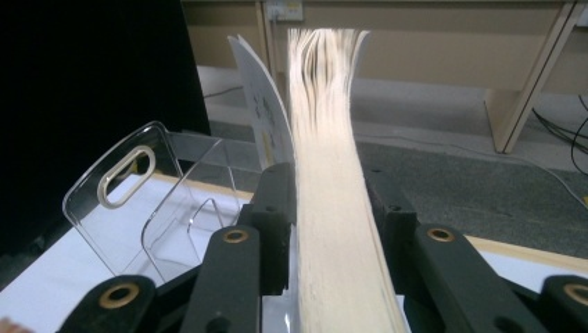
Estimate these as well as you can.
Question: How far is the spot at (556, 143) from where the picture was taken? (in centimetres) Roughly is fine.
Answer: About 153 cm

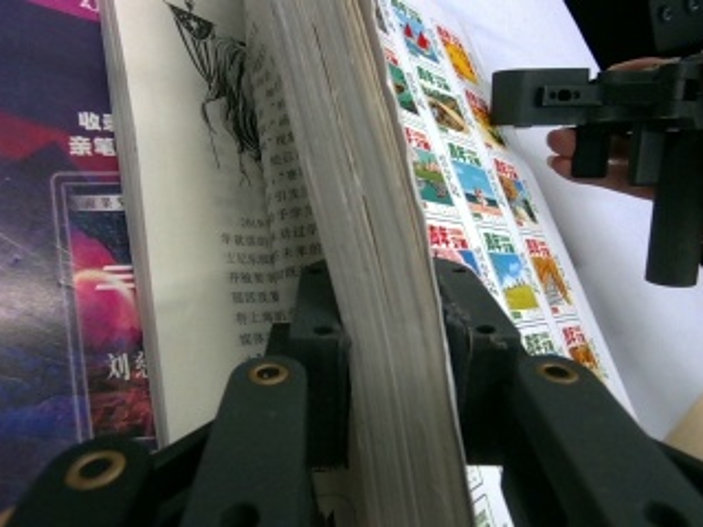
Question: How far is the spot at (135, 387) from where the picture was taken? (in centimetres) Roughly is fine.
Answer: About 9 cm

